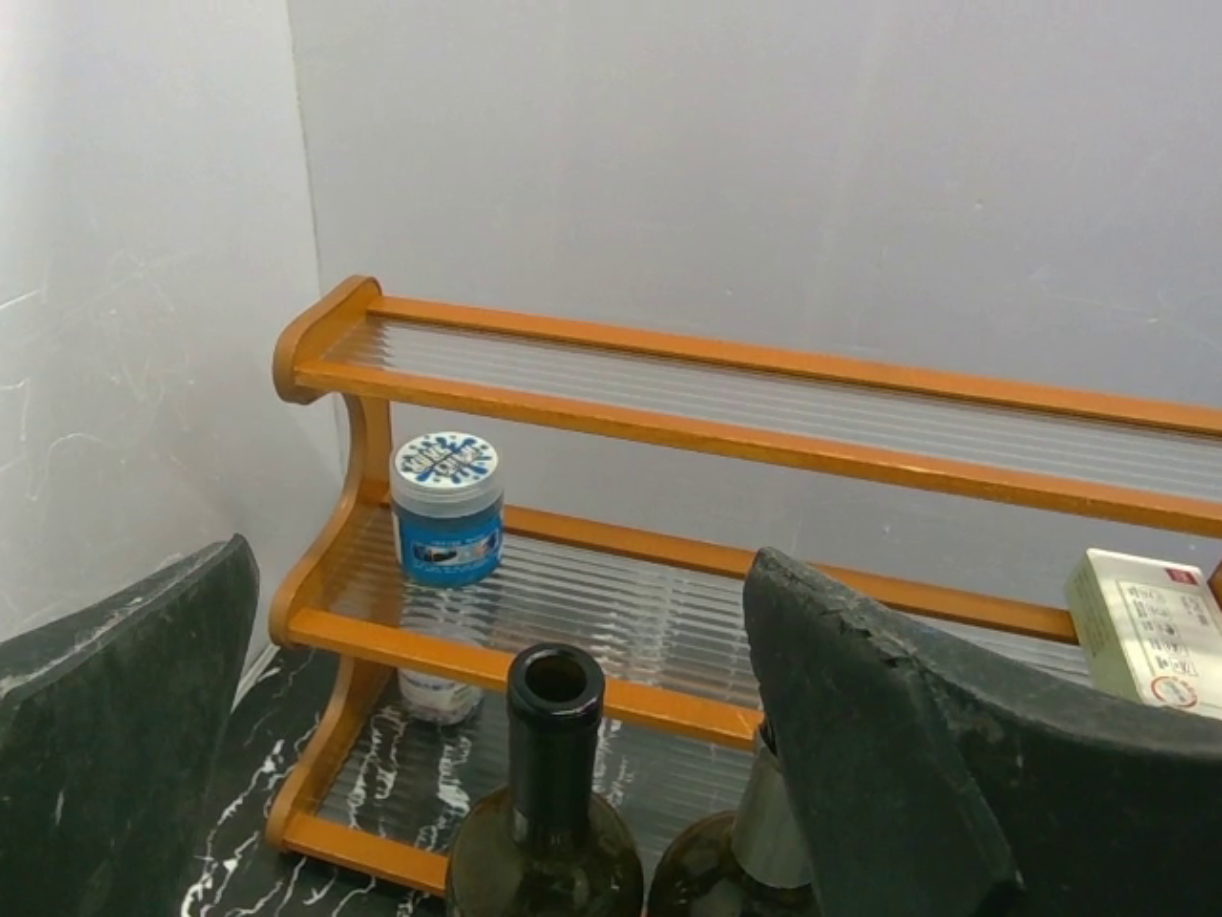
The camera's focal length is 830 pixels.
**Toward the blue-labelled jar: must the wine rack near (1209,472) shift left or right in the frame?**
left

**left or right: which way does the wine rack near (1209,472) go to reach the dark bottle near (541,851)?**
left

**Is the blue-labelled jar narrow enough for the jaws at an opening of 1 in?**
no

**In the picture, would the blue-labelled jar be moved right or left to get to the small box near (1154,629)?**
right

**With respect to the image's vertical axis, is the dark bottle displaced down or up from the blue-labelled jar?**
down

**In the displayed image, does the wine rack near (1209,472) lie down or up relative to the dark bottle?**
up

